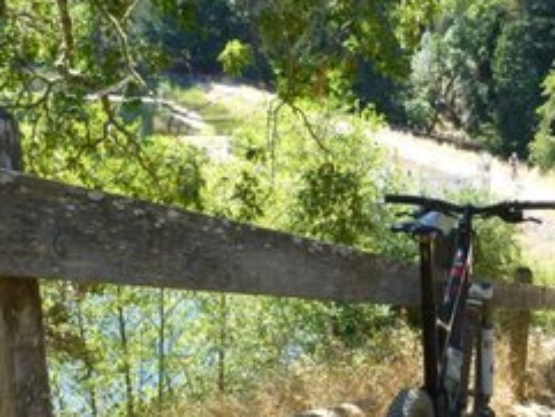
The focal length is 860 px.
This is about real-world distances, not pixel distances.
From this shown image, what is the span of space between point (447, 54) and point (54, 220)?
172ft

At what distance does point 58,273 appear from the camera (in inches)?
64.9

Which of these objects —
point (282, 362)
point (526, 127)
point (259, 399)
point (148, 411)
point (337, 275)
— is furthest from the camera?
point (526, 127)

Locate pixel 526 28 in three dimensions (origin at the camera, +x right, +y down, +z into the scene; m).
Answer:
(14.16, -10.14, 48.89)

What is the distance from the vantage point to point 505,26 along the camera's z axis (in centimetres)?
4930

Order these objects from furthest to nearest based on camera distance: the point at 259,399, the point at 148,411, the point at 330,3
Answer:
the point at 148,411 → the point at 330,3 → the point at 259,399

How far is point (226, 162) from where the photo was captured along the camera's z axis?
12.7 m

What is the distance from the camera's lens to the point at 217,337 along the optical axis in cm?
1128

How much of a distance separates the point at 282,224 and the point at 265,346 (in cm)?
175

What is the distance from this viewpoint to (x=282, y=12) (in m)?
7.59

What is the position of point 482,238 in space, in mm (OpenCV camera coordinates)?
(3254, 475, 13420)

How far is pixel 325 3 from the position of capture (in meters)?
6.02

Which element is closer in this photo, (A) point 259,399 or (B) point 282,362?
(A) point 259,399

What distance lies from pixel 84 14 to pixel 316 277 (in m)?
7.03

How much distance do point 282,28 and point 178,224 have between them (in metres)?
5.79

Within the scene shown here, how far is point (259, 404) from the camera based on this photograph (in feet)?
15.9

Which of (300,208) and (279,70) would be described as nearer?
(279,70)

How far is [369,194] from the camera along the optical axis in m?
12.0

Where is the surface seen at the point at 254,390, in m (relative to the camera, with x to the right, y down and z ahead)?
(-0.15, 1.24, 5.80)

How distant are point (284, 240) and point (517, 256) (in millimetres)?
12366

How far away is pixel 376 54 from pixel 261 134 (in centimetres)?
498

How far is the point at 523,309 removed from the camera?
20.2 ft

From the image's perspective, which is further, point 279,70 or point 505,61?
point 505,61
